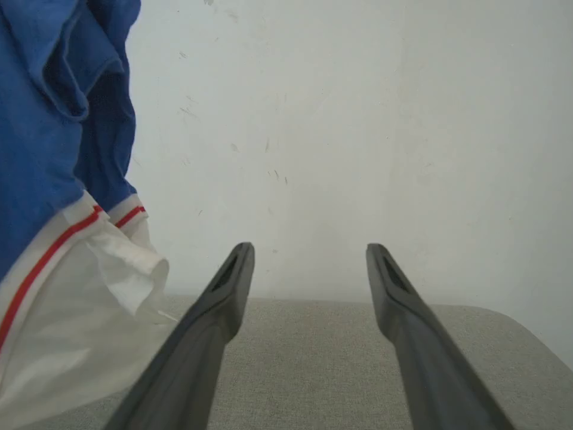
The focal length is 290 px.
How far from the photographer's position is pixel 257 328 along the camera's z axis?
43.2 centimetres

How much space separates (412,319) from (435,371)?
0.047 ft

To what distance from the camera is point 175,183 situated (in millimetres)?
604

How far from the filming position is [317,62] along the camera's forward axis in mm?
499

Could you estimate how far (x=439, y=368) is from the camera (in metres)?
0.059

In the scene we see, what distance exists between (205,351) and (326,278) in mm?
563

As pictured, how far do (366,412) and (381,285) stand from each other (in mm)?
280

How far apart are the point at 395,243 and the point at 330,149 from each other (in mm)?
225

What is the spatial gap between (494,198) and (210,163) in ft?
1.781

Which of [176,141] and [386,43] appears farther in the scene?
[176,141]

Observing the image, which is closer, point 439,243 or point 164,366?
point 164,366

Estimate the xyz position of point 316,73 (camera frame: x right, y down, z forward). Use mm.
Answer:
(51, -244, 505)

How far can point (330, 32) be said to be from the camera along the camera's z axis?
48.3 cm

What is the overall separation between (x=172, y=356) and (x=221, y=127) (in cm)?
53.3

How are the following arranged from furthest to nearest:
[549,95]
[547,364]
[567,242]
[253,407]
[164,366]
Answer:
1. [567,242]
2. [549,95]
3. [547,364]
4. [253,407]
5. [164,366]

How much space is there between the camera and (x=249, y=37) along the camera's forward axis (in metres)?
0.505

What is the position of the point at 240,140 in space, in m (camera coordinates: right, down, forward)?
(-0.085, -0.138, 0.559)

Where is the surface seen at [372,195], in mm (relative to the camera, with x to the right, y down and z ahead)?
(163, -37, 552)

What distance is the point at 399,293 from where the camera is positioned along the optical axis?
8.0 centimetres

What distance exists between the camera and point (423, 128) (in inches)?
19.84

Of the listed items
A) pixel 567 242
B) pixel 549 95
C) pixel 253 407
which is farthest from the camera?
pixel 567 242

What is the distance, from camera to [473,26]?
44.7cm
